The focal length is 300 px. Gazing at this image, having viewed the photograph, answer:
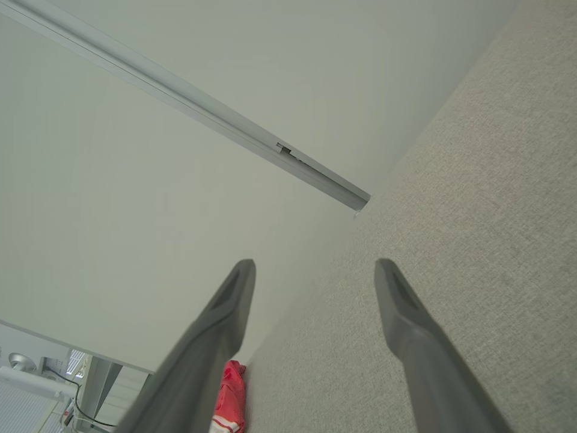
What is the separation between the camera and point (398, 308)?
79 mm

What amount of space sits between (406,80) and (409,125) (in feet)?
0.297

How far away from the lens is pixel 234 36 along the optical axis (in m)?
0.595

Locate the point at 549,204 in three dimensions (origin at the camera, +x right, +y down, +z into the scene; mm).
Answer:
(157, -8, 165)

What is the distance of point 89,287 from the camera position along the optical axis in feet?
3.092

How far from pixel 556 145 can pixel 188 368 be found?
24.3 cm

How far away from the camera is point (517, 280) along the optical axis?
0.525 ft

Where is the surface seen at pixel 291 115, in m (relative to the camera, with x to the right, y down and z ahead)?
(0.007, -0.216, 0.656)

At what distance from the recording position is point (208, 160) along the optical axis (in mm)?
732

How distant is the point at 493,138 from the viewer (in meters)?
0.242

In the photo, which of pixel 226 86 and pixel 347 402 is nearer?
pixel 347 402

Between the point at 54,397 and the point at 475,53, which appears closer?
the point at 475,53

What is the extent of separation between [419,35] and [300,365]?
23.93 inches

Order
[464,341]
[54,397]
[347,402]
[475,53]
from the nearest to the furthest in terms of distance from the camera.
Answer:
[464,341]
[347,402]
[475,53]
[54,397]

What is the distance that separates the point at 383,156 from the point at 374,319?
0.499m

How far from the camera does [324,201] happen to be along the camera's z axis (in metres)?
0.760

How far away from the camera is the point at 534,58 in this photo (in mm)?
248

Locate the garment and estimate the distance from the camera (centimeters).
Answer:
(231, 391), 46.3 centimeters
